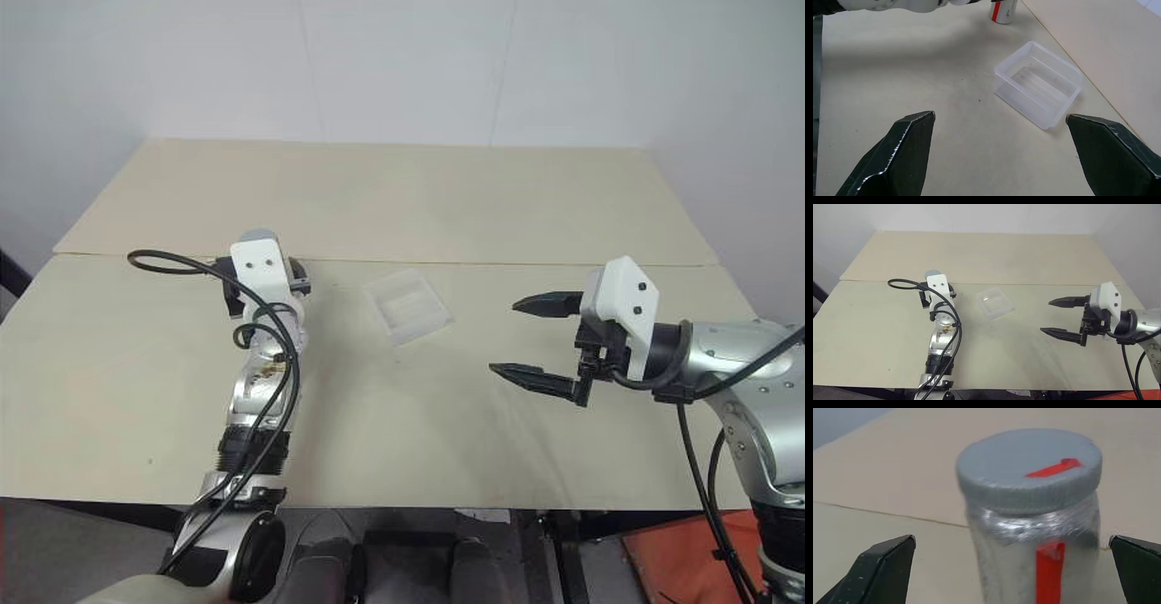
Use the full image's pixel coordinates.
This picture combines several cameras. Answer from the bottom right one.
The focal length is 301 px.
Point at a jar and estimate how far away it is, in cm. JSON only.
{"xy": [1034, 573], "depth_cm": 10.0}
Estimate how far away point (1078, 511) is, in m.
0.093
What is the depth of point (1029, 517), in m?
0.091
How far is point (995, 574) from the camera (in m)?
0.109
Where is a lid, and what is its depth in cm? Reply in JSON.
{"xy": [1028, 468], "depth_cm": 9.5}
